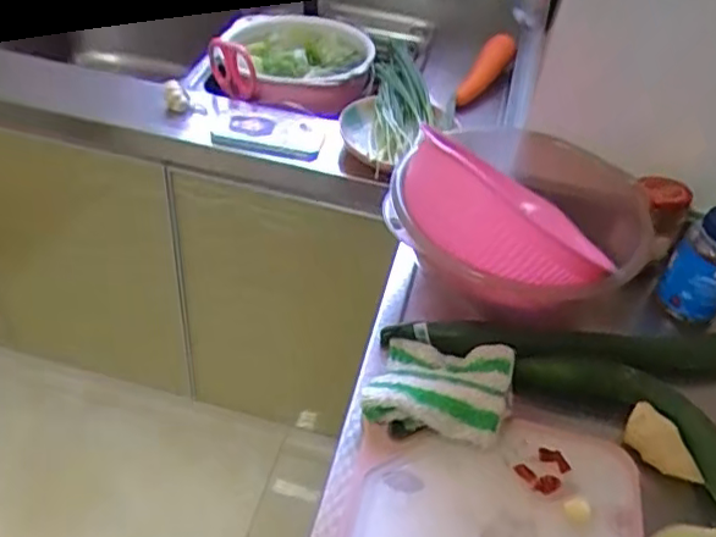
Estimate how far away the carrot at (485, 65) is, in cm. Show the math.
Endpoints: (510, 35), (456, 107)
Actual size: about 14.0 cm
Size in the image = sqrt((510 - 456)^2 + (107 - 35)^2) = 90 px
Focal length: about 700 px
Distance = focal length * actual size / size in the image = 700 * 14.0 / 90 = 108.9 cm
